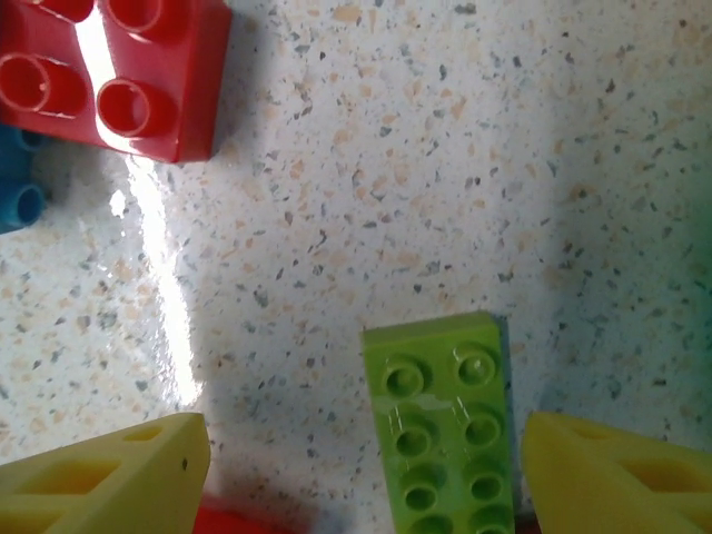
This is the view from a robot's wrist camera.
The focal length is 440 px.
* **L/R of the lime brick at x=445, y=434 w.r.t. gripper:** right
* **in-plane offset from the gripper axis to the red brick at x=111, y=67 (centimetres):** left by 4.3 and up by 7.1
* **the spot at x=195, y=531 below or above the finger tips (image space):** below
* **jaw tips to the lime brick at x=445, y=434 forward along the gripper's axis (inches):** 0.3
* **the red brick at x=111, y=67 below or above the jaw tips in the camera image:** above
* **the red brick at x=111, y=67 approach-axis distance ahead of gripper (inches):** 0.5
